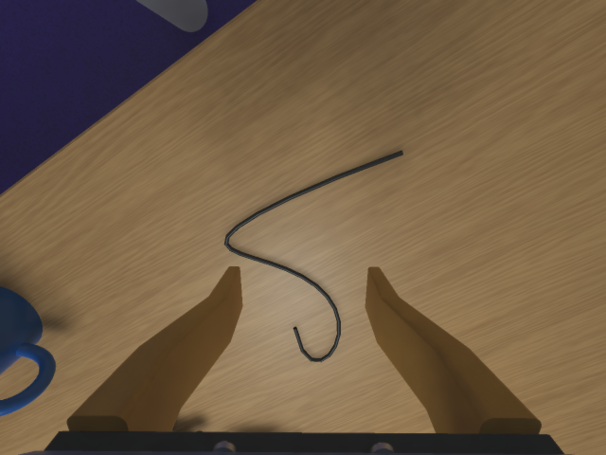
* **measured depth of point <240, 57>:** 7.0 inches
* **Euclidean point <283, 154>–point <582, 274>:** 9.3 inches
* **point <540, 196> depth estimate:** 8.1 inches
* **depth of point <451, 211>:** 8.3 inches
